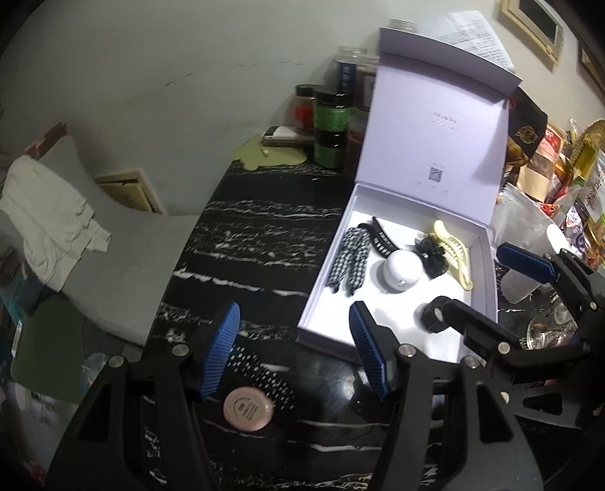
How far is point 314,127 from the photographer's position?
1.290 ft

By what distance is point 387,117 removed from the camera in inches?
11.00

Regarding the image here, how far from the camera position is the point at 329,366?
0.227 meters

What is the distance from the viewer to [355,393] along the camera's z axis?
206mm

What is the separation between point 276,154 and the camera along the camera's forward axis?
481 mm

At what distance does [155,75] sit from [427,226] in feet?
2.358

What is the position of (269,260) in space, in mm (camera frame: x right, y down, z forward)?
(-34, 26, 318)

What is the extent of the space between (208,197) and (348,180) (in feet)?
1.712

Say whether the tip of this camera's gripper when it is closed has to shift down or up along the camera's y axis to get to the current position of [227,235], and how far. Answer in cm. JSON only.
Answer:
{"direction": "up", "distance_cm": 4.6}

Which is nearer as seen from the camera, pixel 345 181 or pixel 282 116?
pixel 345 181

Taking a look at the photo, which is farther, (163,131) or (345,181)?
(163,131)

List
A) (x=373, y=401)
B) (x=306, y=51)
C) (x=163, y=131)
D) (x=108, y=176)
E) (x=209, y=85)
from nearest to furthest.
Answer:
(x=373, y=401) < (x=306, y=51) < (x=209, y=85) < (x=163, y=131) < (x=108, y=176)

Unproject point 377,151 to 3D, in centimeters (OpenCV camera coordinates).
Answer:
(11.8, -13.0, 29.9)

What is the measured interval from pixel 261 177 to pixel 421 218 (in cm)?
29.8

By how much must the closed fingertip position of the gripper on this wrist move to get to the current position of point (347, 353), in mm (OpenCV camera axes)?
(55, 82, 88)

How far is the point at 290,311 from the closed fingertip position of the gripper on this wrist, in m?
0.149

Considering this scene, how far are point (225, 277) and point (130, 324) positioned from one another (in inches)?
19.31

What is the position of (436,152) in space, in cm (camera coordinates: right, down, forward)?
(20.0, -12.6, 26.6)

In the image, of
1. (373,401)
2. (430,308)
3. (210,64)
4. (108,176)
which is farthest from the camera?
(108,176)

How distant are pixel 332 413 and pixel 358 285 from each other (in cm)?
15.2

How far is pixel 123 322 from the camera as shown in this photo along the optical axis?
0.526 m

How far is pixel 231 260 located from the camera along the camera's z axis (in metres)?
0.321

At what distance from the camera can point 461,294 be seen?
26.1 centimetres

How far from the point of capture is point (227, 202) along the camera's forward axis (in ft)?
1.299

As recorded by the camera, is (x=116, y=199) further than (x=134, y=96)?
Yes

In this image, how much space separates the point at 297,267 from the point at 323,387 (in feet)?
0.519

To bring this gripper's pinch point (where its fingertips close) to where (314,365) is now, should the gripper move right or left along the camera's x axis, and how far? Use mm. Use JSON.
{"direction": "right", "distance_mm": 21}
